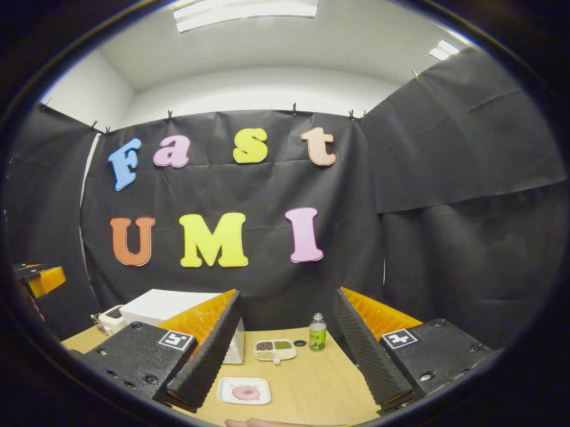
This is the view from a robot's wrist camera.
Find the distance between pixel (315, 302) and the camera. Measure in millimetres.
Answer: 902
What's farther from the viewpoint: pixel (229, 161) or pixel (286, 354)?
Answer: pixel (229, 161)
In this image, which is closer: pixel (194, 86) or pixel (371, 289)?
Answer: pixel (371, 289)
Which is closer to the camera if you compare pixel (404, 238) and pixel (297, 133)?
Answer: pixel (404, 238)
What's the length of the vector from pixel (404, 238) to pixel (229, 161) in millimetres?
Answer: 998
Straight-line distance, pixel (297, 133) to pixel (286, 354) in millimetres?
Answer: 1258
